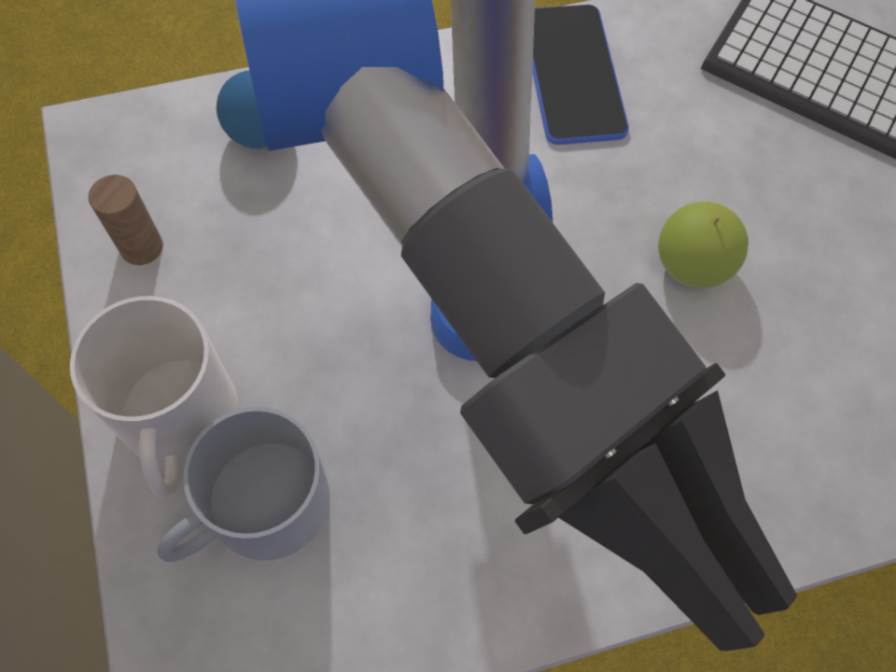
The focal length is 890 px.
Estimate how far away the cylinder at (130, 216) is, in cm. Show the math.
True span ≈ 3.5 cm
Opposite edges: (106, 231), (146, 208)
Apparent span = √((146 - 106)² + (231 - 208)²) = 46 px
Distance = focal length · true span / apparent span = 890 · 3.5 / 46 = 67.7 cm
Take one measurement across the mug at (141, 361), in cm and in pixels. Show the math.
True span ≈ 10.8 cm
Opposite edges: (102, 311), (198, 435)
Apparent span = √((198 - 102)² + (435 - 311)²) = 157 px
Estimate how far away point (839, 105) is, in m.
0.820
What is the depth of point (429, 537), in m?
0.661
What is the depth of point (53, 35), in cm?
201.2
